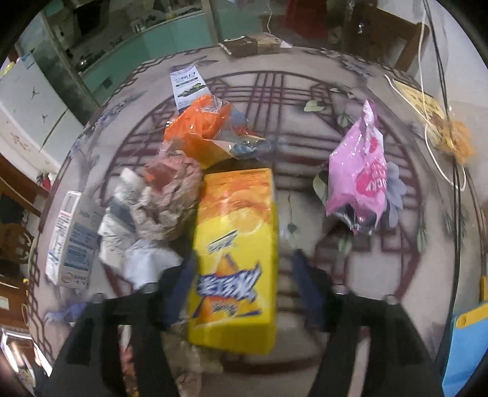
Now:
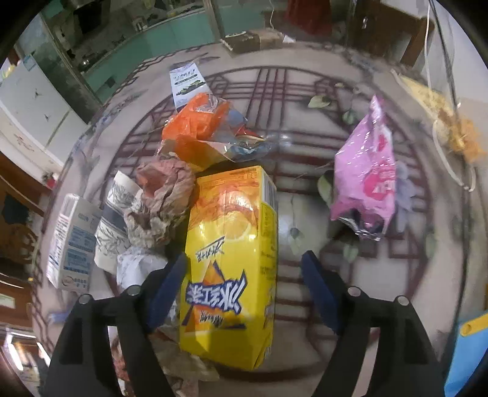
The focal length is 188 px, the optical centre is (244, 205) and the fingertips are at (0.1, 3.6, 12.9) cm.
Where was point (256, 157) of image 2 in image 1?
[256, 155]
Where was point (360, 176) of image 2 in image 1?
[353, 175]
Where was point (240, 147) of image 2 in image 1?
[243, 145]
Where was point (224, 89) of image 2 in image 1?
[223, 92]
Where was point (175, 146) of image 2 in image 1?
[182, 144]
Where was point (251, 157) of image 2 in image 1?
[253, 155]
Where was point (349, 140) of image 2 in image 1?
[343, 141]
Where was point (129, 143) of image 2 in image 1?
[129, 143]
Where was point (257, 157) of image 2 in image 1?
[257, 155]
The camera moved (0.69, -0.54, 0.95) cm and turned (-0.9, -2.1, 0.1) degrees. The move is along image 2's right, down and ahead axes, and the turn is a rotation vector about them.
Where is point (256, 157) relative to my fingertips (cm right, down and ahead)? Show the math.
Same point in image 1: (256, 155)
Lens distortion: small
With the camera's turn undone = (256, 155) rotated by (0.9, 2.1, -0.1) degrees = (263, 152)
Parallax in x = 263 - 256 = 7 px, too small to triangulate
Depth by eye ≈ 17.3 cm
Right of the camera ≈ 1.1 cm
Down from the camera ≈ -4.6 cm
From the fingertips = (right, down, depth) - fingertips = (1.1, -4.6, 17.3) - (0.1, 3.6, 12.9) = (1.0, -8.2, 4.4) cm
Between the fingers? no
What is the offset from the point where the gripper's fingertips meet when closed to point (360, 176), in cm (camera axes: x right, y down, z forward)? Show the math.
Same point in image 1: (353, 175)
Lens distortion: too large to triangulate
Depth by eye ≈ 14.4 cm
Right of the camera ≈ 10.5 cm
Down from the camera ≈ -2.7 cm
From the fingertips = (right, down, depth) - fingertips = (10.5, -2.7, 14.4) - (0.1, 3.6, 12.9) = (10.4, -6.3, 1.5) cm
Between the fingers? no
